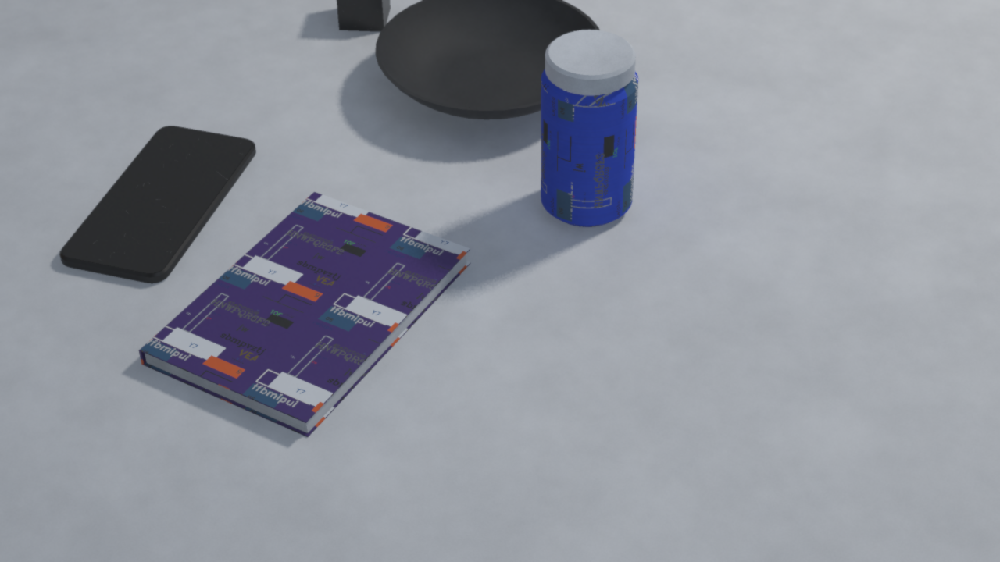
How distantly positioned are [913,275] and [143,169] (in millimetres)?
522

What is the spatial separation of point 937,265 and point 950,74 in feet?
0.753

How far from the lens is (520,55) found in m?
1.234

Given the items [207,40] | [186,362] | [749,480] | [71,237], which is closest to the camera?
[749,480]

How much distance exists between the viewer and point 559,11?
4.060 feet

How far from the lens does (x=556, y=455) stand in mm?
922

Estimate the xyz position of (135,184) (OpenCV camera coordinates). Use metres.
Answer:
(-0.249, -0.066, 1.109)

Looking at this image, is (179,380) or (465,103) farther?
(465,103)

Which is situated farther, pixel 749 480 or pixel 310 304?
pixel 310 304

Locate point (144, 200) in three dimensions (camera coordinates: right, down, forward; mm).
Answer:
(-239, -54, 1095)

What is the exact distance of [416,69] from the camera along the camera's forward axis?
1.213m

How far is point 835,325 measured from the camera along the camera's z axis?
1003 millimetres

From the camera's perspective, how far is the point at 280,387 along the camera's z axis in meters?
0.949

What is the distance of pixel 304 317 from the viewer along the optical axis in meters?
0.996

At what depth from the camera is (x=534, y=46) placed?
4.063 ft

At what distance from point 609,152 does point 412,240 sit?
13.9 centimetres

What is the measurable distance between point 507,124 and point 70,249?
1.052 ft
